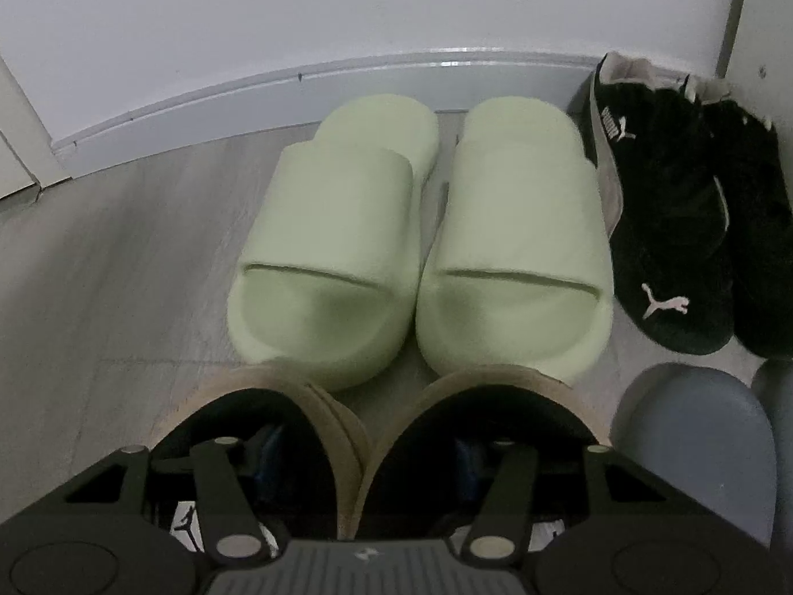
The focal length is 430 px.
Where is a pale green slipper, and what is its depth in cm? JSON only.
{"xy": [323, 293], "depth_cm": 23.1}
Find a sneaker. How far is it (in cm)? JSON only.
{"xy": [645, 135], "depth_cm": 23.1}
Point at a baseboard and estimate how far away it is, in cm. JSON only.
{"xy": [447, 81], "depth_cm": 32.9}
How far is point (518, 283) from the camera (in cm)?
21.5
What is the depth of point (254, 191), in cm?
33.7
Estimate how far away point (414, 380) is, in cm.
23.4
